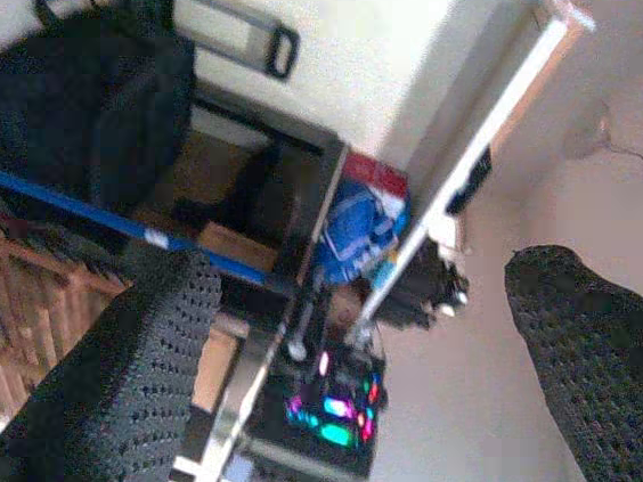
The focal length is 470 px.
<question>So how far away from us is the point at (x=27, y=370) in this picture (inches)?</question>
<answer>I'd say 29.7 inches.</answer>
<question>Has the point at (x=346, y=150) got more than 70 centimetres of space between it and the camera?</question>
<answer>yep</answer>
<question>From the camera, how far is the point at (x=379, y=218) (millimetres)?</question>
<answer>1293 millimetres or so.</answer>
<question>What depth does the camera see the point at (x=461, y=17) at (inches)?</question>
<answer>Around 40.6 inches.</answer>
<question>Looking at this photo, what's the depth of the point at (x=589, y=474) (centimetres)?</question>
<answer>About 7.3 centimetres from the camera.</answer>
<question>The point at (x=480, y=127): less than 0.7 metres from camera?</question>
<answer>nope</answer>
